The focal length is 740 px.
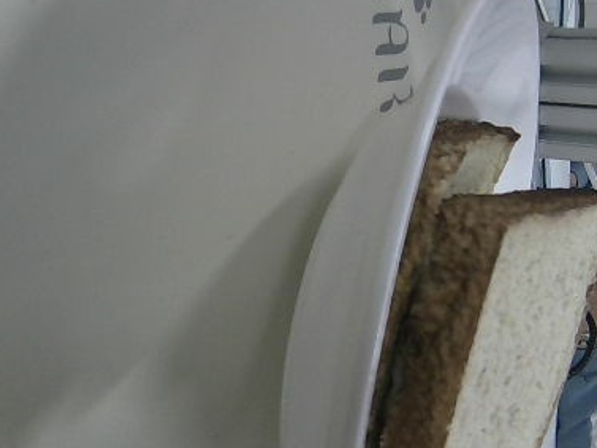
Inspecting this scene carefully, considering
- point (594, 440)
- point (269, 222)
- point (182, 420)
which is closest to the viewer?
point (182, 420)

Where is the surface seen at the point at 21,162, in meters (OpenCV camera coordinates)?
(-0.050, -0.011, 0.130)

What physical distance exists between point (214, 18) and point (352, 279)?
0.07 metres

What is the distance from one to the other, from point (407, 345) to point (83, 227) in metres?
0.07

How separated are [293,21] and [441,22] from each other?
4.54 inches

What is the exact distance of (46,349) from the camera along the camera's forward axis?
0.467 feet

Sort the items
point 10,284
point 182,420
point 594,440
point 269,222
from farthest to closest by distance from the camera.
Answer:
1. point 594,440
2. point 269,222
3. point 182,420
4. point 10,284

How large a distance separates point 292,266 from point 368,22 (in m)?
0.09

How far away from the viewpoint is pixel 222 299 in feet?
0.63

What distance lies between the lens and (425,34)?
0.936 ft

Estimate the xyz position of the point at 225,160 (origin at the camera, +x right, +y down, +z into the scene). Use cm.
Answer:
(-1.8, -1.6, 18.4)

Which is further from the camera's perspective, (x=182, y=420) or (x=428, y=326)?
(x=182, y=420)

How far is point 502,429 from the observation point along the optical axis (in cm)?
17.9

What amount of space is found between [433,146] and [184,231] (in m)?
0.06

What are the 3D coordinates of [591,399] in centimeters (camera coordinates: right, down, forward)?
(50.5, 30.2, 130.9)

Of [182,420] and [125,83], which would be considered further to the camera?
[182,420]

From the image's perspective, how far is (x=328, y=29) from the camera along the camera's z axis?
8.66 inches

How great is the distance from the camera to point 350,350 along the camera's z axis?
14.6cm

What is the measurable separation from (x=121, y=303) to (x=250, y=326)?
0.178 ft

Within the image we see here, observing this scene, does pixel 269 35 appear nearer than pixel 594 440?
Yes

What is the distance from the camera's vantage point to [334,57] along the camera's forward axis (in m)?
0.23

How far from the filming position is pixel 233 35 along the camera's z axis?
0.18 metres

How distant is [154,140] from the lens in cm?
16.0
